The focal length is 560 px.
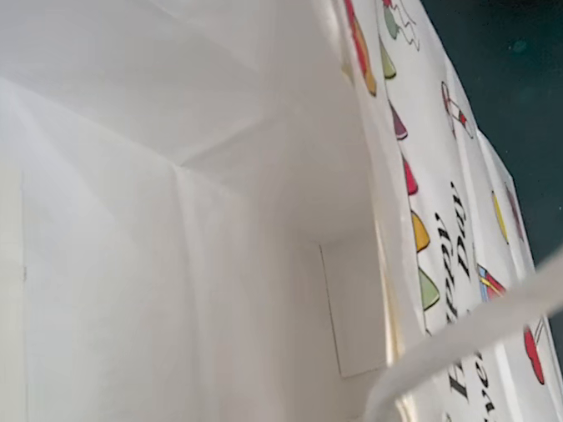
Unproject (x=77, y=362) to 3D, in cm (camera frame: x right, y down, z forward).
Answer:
(-6.8, 5.1, 21.8)

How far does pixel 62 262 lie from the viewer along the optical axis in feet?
0.727

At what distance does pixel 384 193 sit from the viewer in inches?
4.09

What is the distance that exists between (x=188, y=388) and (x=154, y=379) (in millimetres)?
15

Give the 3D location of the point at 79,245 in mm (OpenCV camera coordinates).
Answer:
(-67, 14, 227)

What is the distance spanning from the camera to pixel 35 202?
219 mm

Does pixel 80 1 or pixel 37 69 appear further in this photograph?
pixel 37 69

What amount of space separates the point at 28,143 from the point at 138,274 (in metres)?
0.055

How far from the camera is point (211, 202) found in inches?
10.77

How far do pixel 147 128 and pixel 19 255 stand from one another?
6.3 cm

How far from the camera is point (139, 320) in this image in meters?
0.236

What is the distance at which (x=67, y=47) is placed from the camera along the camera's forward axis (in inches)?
8.04

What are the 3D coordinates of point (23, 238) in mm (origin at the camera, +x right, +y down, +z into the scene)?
(-79, 11, 214)

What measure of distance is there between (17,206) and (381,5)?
0.138 metres

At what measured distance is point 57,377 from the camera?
0.694ft

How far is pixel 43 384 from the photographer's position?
208 millimetres

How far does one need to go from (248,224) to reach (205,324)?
0.054 m

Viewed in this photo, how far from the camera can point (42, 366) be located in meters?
0.209

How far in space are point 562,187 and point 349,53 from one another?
27.4 cm
